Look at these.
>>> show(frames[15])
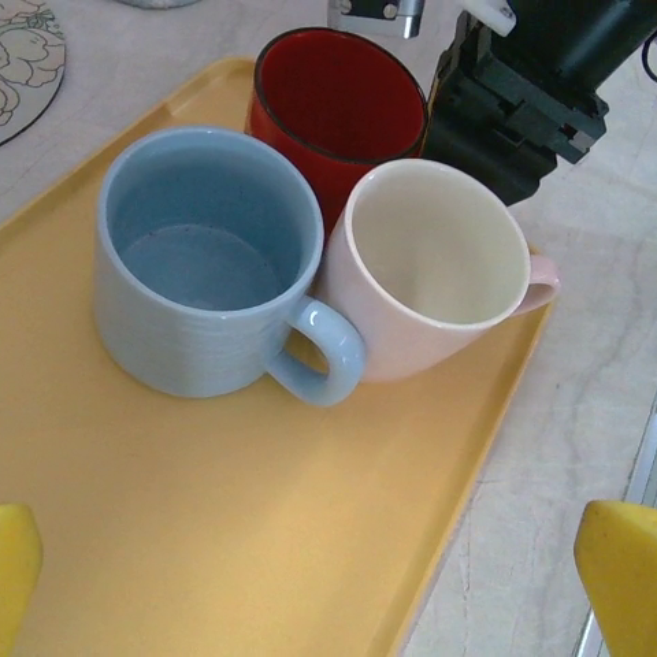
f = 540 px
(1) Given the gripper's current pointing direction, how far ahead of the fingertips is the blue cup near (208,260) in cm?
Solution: 21.2 centimetres
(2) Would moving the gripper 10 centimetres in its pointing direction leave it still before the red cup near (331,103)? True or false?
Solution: true
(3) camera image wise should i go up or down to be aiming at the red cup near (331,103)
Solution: up
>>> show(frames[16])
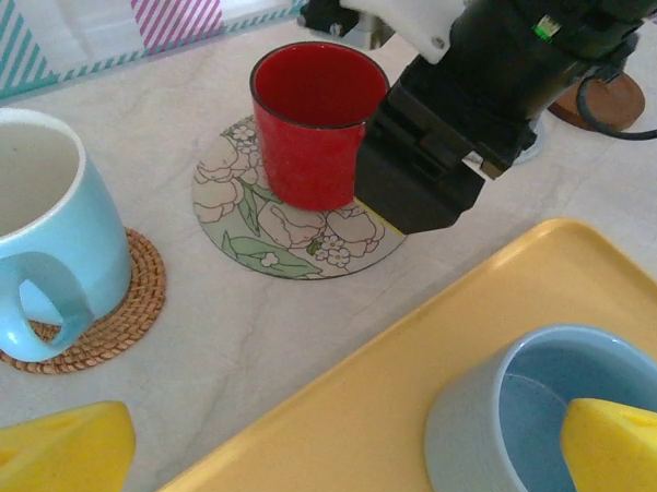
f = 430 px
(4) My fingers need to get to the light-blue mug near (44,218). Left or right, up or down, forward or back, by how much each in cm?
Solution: left by 12.3 centimetres, up by 1.2 centimetres, forward by 9.7 centimetres
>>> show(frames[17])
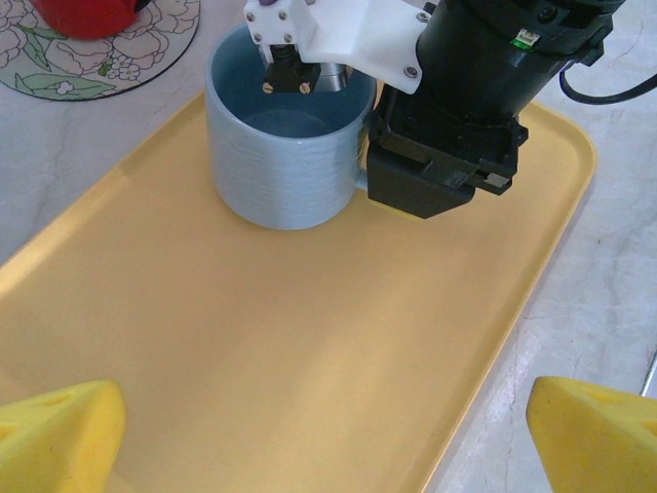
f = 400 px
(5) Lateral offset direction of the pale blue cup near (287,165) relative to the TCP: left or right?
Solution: left
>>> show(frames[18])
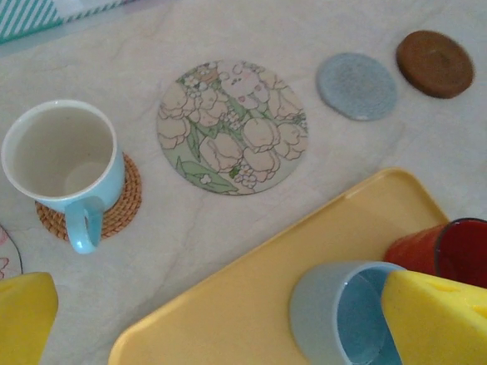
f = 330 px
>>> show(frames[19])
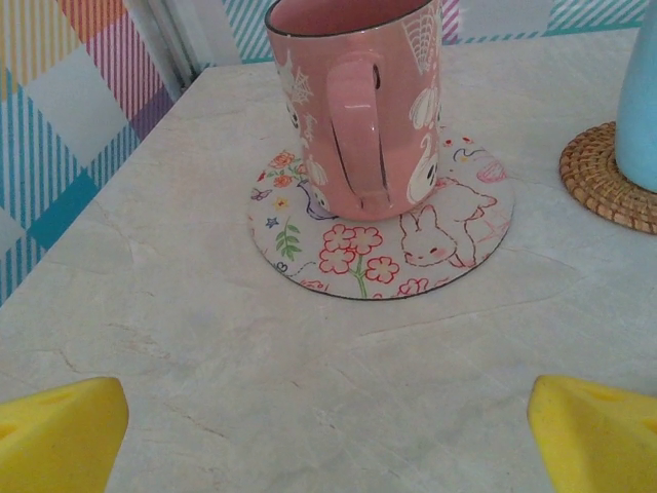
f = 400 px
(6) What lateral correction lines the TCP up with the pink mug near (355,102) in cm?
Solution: right by 1.2 centimetres
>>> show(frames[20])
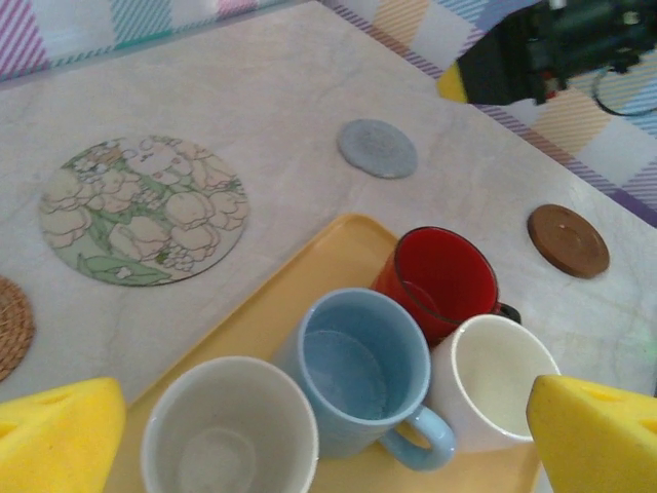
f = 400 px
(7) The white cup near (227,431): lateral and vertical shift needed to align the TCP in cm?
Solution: left by 6.6 centimetres, down by 16.3 centimetres
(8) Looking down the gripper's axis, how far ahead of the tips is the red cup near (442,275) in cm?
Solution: 25.2 centimetres
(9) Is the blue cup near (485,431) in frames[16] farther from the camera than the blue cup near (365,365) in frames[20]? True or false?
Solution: false
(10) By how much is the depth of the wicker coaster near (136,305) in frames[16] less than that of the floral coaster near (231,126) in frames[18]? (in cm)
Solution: 12.0 centimetres
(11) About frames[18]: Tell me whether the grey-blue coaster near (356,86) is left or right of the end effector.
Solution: right
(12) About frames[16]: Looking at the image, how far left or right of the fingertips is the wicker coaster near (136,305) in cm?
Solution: left by 13.1 centimetres
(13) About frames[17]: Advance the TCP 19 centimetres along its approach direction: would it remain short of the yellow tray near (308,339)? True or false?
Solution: false
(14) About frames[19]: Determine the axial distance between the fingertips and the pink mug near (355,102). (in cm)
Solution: 9.3 centimetres
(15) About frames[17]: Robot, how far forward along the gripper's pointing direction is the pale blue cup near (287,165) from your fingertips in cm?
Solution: 13.1 centimetres
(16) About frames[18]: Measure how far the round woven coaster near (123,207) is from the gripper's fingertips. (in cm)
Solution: 26.2 centimetres
